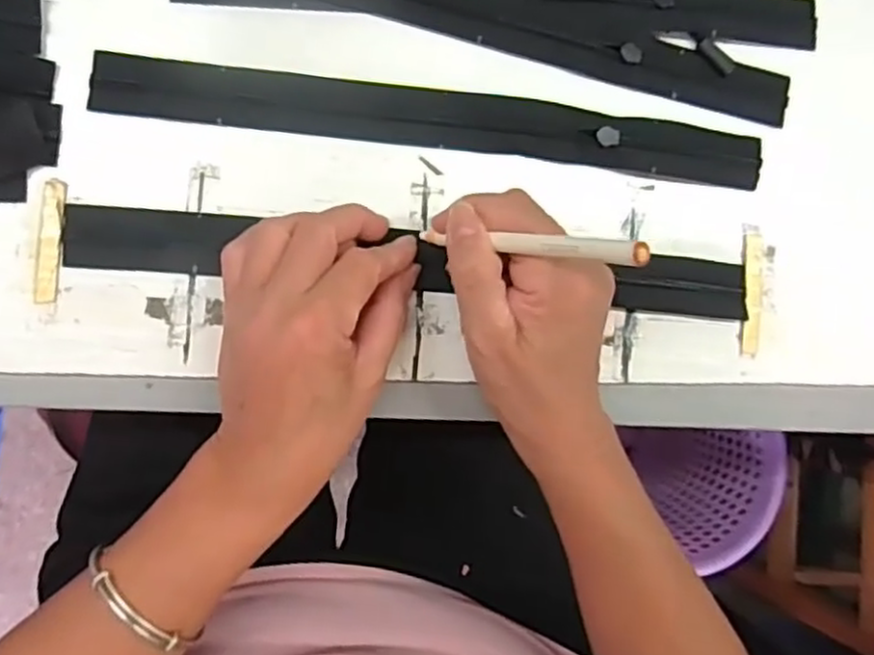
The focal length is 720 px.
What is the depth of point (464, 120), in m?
0.37
